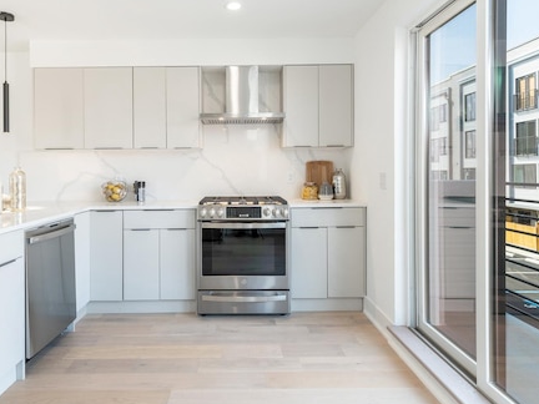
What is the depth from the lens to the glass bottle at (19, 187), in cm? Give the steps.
Edge pixels: (18, 167), (18, 211)
True size across the line of sight ≈ 33.3 cm
Apparent size = 211 − 167 = 44 px
Focal length ≈ 400 px
Distance = focal length × true size / apparent size = 400 × 33.3 / 44 = 302.7 cm
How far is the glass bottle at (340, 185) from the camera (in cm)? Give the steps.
Edge pixels: (338, 168), (340, 199)
True size across the line of sight ≈ 29.8 cm
Apparent size = √((340 − 338)² + (199 − 168)²) = 31 px
Distance = focal length × true size / apparent size = 400 × 29.8 / 31 = 384.5 cm
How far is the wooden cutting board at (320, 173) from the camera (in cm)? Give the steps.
Edge pixels: (305, 172), (334, 172)
True size across the line of sight ≈ 28.1 cm
Apparent size = 334 − 305 = 29 px
Distance = focal length × true size / apparent size = 400 × 28.1 / 29 = 387.6 cm
